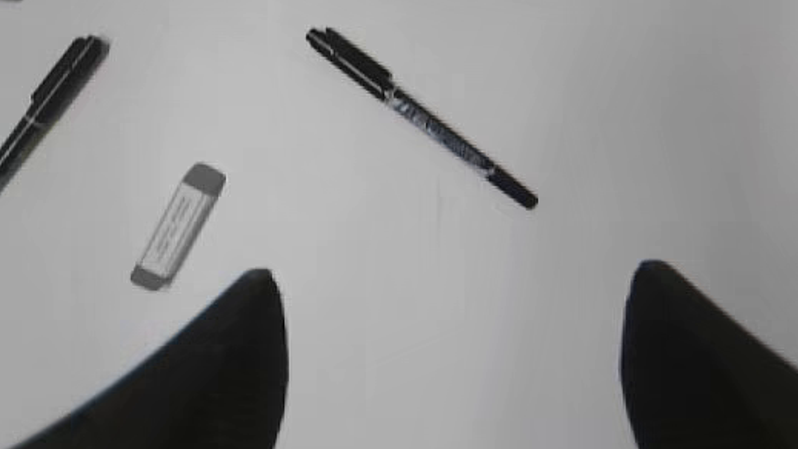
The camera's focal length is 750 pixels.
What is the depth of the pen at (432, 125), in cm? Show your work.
Actual span ≈ 13.7 cm
Endpoints: (313, 29), (533, 206)
Span in pixels = √((533 - 313)² + (206 - 29)²) = 282 px
Depth = focal length × actual span / span in pixels = 750 × 13.7 / 282 = 36.4 cm
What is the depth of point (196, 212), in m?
0.360
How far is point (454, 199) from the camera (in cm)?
37.4
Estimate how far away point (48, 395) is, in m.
0.371
